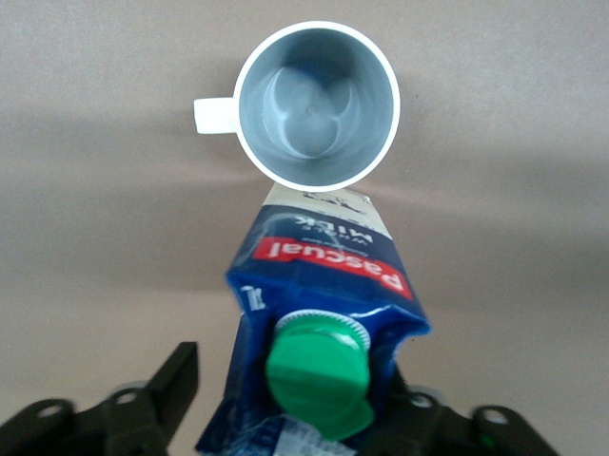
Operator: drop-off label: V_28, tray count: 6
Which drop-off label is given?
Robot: The drop-off label is V_28.
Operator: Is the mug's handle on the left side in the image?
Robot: Yes, on the left.
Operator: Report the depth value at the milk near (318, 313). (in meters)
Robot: 0.115 m or so.
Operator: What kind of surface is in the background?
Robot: It's a plain greyish-beige surface with soft shadows across it.
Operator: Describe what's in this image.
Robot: A robot gripper is at a blue Pascual milk carton with a green cap, and an empty white mug sits just beyond it.
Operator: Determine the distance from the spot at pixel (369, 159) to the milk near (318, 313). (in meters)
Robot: Just about 0.112 m.
